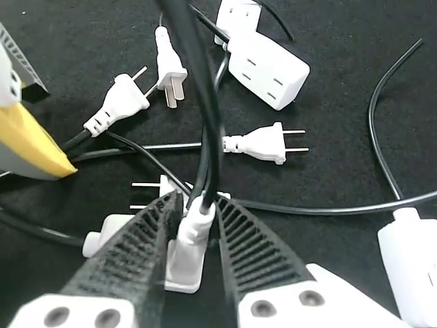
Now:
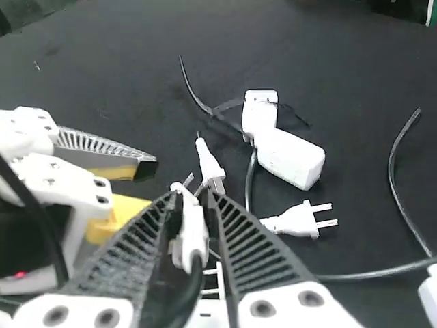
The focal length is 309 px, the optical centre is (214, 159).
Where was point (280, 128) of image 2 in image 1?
[261, 32]
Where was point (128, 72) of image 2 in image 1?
out of view
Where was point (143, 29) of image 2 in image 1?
out of view
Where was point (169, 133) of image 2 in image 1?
[121, 15]
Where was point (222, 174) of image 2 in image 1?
[183, 73]
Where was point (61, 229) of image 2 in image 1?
out of view
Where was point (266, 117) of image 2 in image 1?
[247, 15]
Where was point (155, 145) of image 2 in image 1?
[101, 26]
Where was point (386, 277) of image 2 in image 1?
[348, 213]
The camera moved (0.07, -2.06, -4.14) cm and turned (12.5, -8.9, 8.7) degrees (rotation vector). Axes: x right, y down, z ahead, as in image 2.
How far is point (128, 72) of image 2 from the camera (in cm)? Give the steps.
Same point in image 1: out of view, so can't triangulate
Depth by eye ≈ 38.8 cm
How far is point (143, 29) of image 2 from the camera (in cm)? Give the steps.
Same point in image 1: out of view, so can't triangulate
Depth by eye ≈ 45.1 cm
